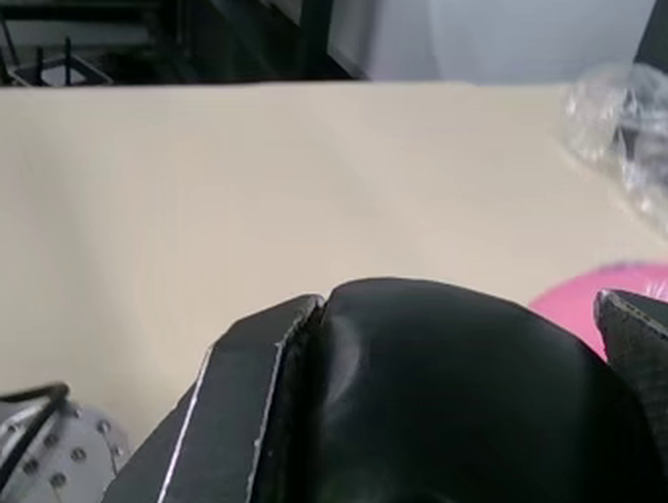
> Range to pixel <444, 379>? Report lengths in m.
0.075 m.
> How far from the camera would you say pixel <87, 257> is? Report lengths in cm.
54.9 cm.
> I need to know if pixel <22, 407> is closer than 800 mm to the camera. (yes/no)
Yes.
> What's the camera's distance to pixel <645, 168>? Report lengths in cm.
70.0 cm.
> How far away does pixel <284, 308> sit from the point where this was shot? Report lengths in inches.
3.5 in.
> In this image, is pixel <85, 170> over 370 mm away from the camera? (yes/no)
Yes.
